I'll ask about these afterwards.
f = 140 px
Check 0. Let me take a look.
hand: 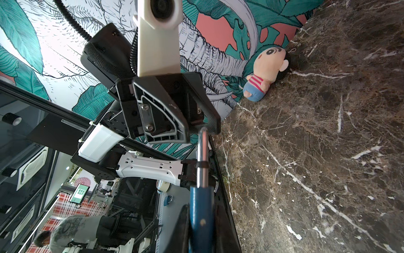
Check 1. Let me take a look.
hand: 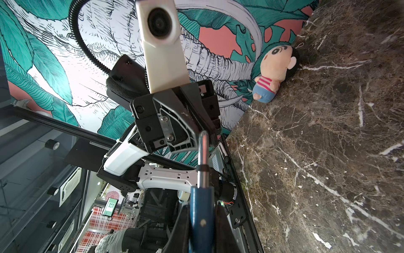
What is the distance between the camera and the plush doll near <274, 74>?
45 centimetres
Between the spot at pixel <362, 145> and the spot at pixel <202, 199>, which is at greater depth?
The spot at pixel <362, 145>
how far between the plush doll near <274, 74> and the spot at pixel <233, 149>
31 centimetres
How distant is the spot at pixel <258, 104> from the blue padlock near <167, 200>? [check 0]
64 centimetres
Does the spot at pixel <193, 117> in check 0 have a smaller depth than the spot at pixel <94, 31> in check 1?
Yes
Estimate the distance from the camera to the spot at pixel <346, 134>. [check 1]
28 centimetres
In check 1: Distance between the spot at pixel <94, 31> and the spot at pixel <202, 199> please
67 centimetres
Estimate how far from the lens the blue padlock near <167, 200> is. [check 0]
77 centimetres
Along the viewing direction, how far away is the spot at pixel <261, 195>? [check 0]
37 centimetres
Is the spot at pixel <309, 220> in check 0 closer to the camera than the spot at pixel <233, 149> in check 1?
Yes
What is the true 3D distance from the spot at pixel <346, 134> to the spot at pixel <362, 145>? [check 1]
3 centimetres
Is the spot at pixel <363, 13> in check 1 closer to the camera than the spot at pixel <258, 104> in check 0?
Yes
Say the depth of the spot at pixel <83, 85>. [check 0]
59 centimetres
